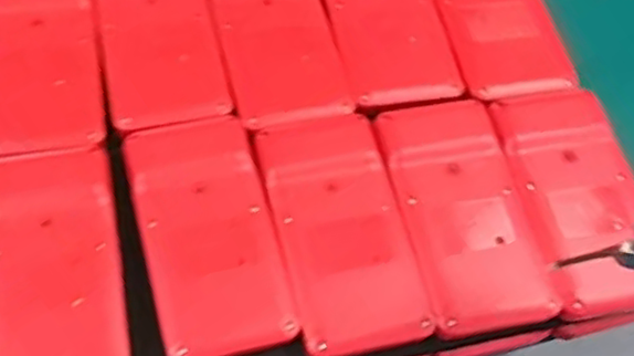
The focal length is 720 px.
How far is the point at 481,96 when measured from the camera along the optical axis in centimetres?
40.0

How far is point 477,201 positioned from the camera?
0.369 meters

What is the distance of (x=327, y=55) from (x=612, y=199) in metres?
0.163

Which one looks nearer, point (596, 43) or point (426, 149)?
point (426, 149)

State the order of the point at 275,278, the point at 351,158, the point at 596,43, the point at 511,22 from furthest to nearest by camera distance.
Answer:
the point at 596,43 → the point at 511,22 → the point at 351,158 → the point at 275,278

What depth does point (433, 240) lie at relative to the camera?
356 millimetres

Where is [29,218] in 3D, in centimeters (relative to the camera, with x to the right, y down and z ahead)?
(-13.6, 1.9, 32.8)

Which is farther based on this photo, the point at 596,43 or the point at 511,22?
the point at 596,43

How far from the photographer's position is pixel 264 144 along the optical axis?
0.367 m

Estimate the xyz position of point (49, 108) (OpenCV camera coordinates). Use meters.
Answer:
(-0.138, -0.036, 0.360)

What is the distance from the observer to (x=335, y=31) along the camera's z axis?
41.0 centimetres

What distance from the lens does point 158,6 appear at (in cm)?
39.7

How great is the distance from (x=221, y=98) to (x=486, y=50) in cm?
15.3

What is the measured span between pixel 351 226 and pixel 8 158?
17.2 centimetres

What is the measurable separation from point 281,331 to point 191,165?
0.093 meters

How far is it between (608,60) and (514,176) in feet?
0.753

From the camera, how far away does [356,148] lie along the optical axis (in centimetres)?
37.2

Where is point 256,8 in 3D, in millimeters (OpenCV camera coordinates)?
(-34, -95, 408)

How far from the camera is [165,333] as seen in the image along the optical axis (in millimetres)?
315

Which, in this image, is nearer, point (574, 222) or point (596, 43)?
point (574, 222)

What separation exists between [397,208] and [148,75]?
147 millimetres

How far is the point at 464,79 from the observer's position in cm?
40.7

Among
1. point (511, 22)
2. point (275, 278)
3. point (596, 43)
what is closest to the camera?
point (275, 278)
